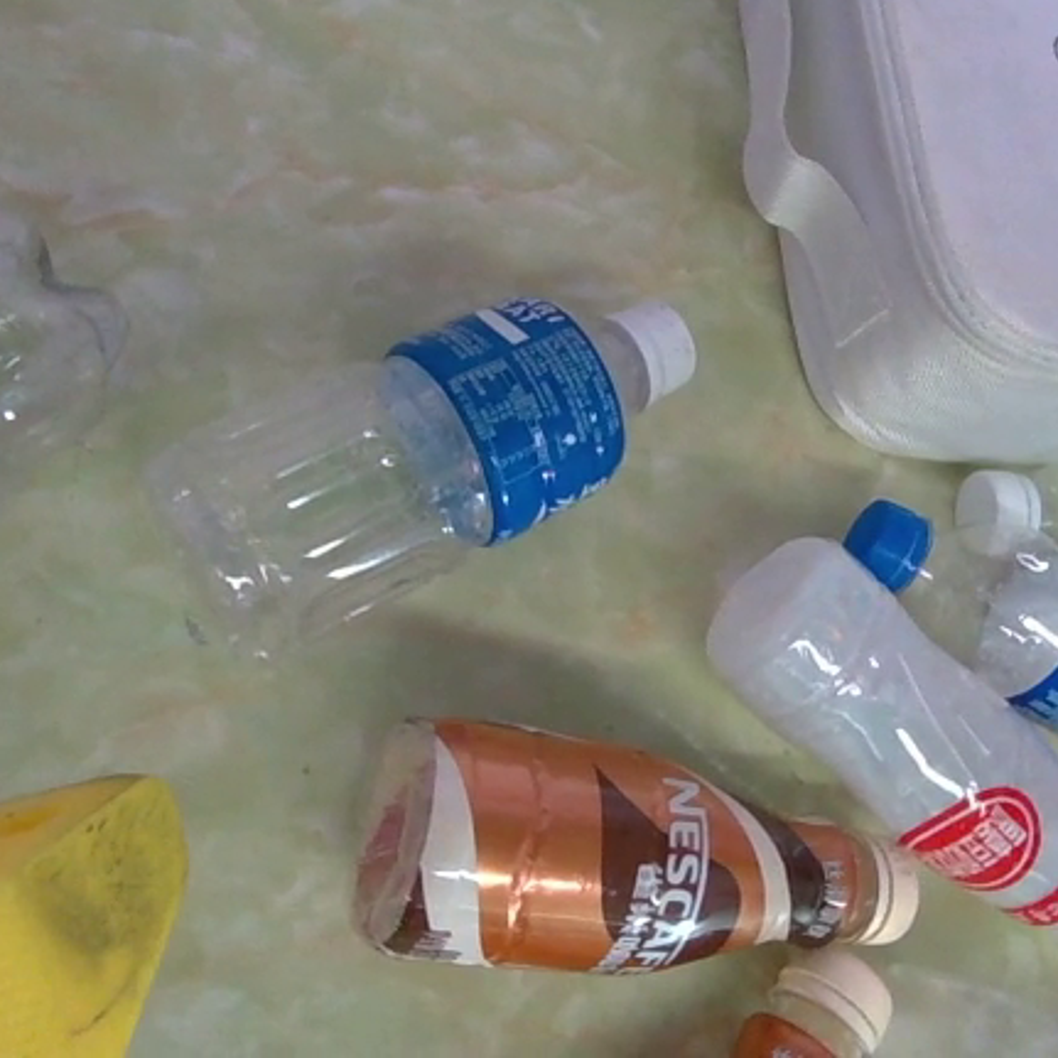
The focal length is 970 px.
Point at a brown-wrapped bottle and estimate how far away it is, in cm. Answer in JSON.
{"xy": [595, 850], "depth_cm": 22.9}
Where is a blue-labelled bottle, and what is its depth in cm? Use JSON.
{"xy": [423, 472], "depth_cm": 24.8}
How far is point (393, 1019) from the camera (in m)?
0.255
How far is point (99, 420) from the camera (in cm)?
27.5
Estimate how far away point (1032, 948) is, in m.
0.333
